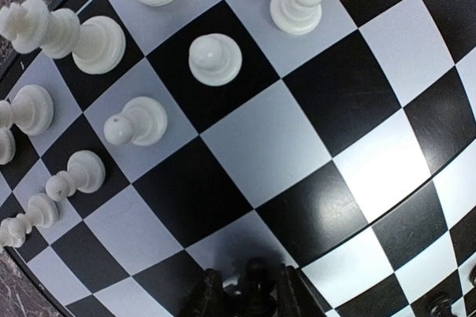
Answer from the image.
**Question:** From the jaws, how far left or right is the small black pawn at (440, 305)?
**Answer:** 10.0 cm to the right

